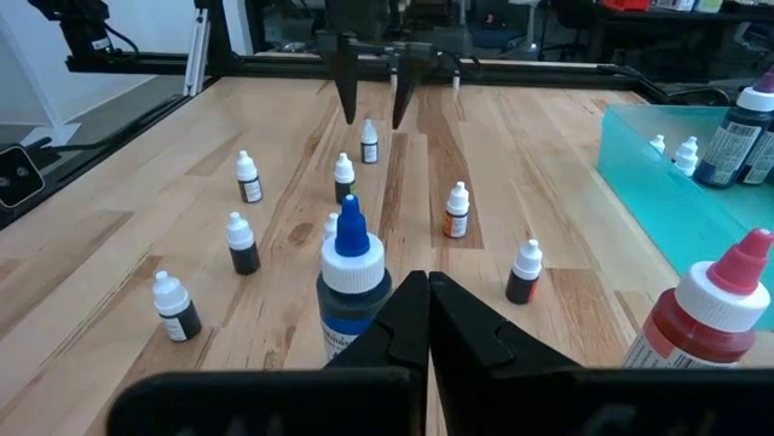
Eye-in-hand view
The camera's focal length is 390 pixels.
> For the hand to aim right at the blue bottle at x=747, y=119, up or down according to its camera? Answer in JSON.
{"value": "up"}
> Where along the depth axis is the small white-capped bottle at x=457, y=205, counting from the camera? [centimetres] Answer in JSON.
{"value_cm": 31.6}
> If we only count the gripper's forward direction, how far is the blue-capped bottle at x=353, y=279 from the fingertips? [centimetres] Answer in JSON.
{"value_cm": 5.0}
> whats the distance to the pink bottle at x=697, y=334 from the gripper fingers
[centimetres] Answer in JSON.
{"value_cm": 12.4}
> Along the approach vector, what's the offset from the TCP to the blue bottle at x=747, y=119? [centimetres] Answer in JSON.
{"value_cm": 28.2}
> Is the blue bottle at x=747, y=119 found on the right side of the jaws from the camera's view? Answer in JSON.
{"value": true}
